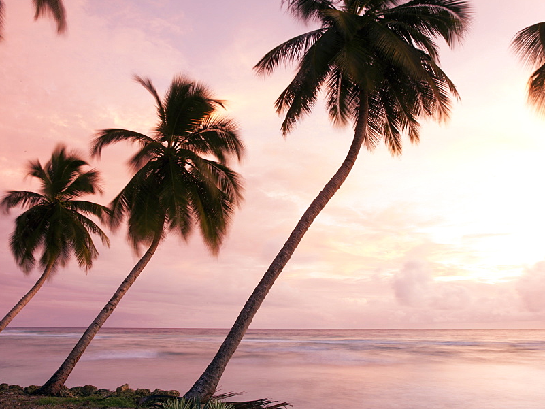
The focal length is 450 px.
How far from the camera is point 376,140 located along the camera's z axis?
12290 mm

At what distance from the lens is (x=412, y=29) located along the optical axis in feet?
35.7

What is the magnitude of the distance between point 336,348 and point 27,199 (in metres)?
34.0

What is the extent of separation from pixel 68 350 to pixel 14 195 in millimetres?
25136

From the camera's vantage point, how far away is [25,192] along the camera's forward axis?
53.5 feet

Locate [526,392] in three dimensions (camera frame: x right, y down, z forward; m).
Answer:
(8.91, 6.59, 15.89)

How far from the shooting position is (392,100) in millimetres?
11733

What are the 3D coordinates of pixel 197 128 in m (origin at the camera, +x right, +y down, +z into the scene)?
(-2.29, -2.31, 13.73)

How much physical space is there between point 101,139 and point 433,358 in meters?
25.5

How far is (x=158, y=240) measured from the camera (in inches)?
528

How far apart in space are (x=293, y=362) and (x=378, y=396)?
13481 mm

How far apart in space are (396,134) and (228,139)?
499 centimetres

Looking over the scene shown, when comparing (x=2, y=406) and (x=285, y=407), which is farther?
(x=285, y=407)

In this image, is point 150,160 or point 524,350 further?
point 524,350

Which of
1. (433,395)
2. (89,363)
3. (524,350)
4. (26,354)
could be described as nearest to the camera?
(433,395)

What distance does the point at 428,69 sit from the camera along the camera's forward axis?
35.0ft

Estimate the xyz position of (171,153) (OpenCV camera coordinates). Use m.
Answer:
(-2.99, -1.52, 13.33)

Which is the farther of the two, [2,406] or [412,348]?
[412,348]

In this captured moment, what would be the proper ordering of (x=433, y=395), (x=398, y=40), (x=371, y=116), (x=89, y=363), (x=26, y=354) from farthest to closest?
(x=26, y=354) → (x=89, y=363) → (x=433, y=395) → (x=371, y=116) → (x=398, y=40)

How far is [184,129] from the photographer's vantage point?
13500mm

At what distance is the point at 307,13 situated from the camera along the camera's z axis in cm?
1156

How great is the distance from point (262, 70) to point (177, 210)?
4.44 m

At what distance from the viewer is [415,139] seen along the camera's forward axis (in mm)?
12288
